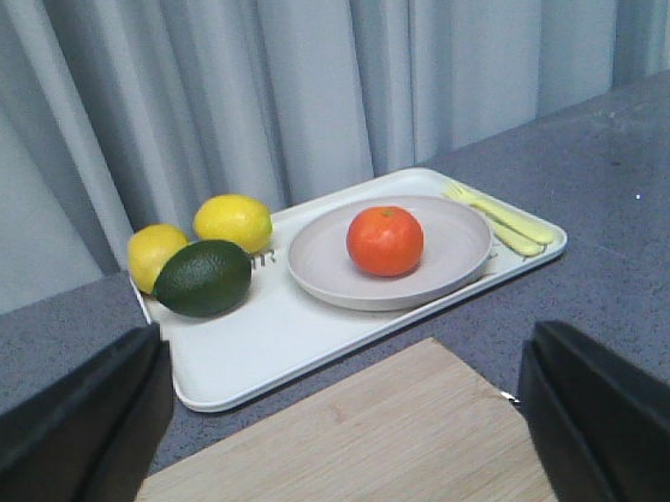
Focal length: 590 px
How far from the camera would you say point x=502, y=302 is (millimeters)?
500mm
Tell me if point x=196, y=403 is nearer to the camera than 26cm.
no
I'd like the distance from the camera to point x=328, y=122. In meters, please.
0.702m
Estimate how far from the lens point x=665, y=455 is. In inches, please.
2.7in
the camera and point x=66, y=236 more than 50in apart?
no
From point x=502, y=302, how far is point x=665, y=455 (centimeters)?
44.2cm
